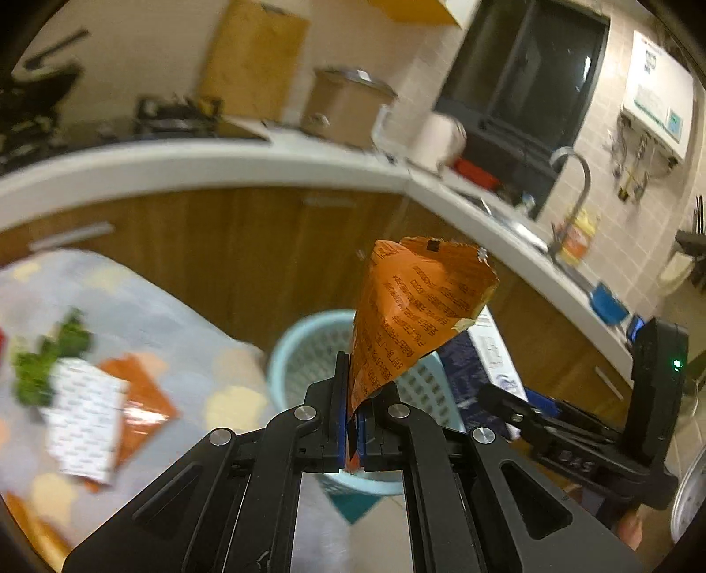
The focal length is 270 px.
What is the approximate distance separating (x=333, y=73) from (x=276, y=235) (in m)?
0.510

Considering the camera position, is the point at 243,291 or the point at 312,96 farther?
the point at 312,96

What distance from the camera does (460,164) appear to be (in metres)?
1.066

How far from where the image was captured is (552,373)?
0.523 meters

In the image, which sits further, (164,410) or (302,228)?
(302,228)

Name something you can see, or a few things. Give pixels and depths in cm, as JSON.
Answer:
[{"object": "pot", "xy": [349, 106], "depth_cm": 63.3}, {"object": "orange snack wrapper", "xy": [411, 318], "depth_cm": 7.5}]

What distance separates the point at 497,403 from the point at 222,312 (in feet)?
1.798

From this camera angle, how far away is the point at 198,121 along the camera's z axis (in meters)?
0.432

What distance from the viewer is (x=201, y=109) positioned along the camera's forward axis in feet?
1.490

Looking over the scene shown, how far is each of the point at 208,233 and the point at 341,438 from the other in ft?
1.418

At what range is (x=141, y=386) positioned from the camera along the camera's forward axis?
152mm

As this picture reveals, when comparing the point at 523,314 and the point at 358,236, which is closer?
the point at 523,314

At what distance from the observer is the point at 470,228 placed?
1.960 ft

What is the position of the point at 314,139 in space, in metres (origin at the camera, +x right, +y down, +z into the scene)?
(-0.106, -0.420, 0.659)

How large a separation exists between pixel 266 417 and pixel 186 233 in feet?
1.075

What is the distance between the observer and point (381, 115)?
67.2 centimetres

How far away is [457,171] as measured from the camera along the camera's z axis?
1088mm

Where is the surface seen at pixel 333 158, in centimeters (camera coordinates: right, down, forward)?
(-4.1, -27.5, 50.9)
